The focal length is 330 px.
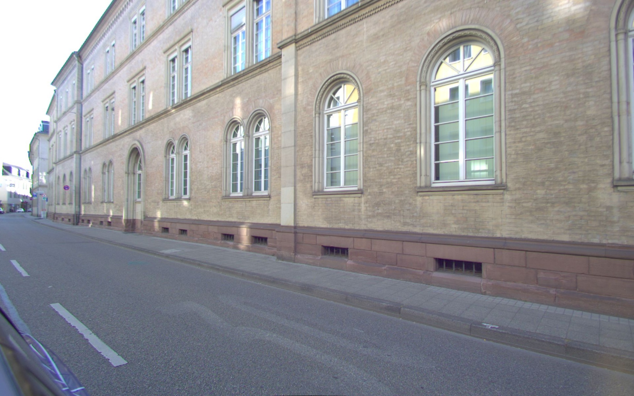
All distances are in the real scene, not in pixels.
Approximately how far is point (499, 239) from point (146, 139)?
56.9ft

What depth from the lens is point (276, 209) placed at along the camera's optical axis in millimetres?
9886

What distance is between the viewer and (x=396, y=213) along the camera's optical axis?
6781 millimetres

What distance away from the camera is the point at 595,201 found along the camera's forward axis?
4.64 meters

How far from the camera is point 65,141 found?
3143 cm

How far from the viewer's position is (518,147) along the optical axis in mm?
5306

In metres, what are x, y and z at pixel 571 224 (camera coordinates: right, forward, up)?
(3.79, 4.81, -0.39)

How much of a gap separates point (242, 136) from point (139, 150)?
361 inches

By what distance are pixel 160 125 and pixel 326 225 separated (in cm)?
1197

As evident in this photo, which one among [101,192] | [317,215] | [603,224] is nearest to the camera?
[603,224]

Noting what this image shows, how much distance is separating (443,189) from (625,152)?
247 centimetres

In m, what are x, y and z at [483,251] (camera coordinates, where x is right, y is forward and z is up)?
(2.88, 5.54, -0.89)

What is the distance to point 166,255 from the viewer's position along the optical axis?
10.6m

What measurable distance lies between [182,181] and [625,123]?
47.5 feet

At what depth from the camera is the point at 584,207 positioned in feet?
15.6

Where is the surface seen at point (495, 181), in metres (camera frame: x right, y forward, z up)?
(3.18, 5.71, 0.26)

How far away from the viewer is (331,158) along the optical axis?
8514mm

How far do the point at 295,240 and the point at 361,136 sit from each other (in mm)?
3109

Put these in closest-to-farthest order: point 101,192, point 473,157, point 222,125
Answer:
point 473,157
point 222,125
point 101,192

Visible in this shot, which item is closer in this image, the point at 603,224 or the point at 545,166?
the point at 603,224

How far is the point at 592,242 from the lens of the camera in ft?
15.2

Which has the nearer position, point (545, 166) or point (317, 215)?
point (545, 166)

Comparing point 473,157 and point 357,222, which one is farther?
point 357,222
